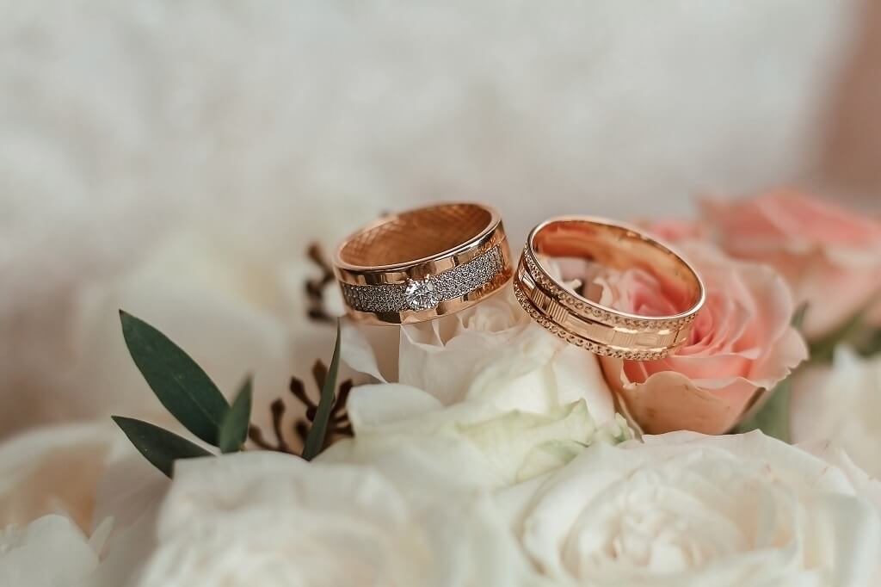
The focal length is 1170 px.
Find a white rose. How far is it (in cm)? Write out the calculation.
Position in the image: (328, 525)
Edge pixels: (158, 518), (511, 536)
Size in the image = √((511 - 158)² + (536 - 518)²) = 353 px
Real size ≈ 3.2 cm
Depth = focal length × real size / size in the image = 1170 × 3.2 / 353 = 10.6 cm
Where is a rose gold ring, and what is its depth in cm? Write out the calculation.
Position in the image: (591, 313)
Edge pixels: (520, 256), (693, 320)
Size in the image = √((693 - 520)² + (320 - 256)²) = 184 px
Real size ≈ 2.2 cm
Depth = focal length × real size / size in the image = 1170 × 2.2 / 184 = 14.0 cm
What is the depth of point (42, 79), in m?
0.175
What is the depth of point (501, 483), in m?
0.112
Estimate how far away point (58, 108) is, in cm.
17.8
